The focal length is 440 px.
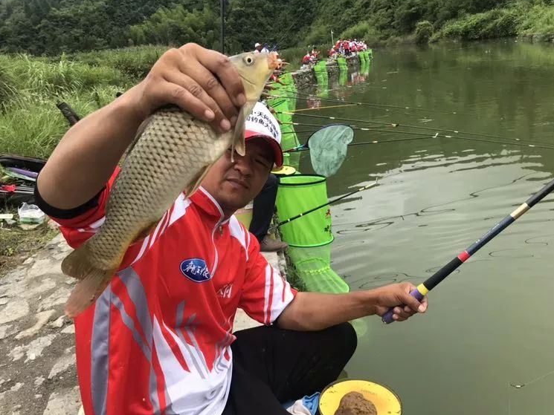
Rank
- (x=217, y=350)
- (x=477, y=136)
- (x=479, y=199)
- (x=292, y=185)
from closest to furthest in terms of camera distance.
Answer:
(x=217, y=350)
(x=292, y=185)
(x=479, y=199)
(x=477, y=136)

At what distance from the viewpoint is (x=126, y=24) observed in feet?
177

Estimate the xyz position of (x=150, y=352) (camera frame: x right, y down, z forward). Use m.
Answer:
(-0.48, 0.55, 1.68)

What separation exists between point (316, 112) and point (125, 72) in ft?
21.3

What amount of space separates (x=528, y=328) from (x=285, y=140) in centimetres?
634

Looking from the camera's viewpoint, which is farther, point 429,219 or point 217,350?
point 429,219

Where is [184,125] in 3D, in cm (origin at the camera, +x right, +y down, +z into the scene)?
(-23, -20, 109)

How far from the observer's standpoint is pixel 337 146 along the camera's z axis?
17.1 ft

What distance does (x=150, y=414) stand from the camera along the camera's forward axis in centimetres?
166

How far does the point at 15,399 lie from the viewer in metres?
2.65

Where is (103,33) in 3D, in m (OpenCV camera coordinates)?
(-20.17, -20.25, 51.76)

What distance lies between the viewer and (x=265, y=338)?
2.53 meters

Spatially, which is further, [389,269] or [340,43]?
[340,43]

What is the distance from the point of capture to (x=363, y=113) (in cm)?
1384

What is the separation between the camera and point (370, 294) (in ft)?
7.81

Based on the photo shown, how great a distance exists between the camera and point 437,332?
12.0 ft

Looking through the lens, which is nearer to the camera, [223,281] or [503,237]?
[223,281]

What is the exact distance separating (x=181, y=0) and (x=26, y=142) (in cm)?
4919

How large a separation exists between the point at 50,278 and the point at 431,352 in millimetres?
3404

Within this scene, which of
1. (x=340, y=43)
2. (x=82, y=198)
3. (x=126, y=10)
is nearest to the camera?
(x=82, y=198)

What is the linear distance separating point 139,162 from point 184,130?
0.15 m

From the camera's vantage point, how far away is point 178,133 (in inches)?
42.9

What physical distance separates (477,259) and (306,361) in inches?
114
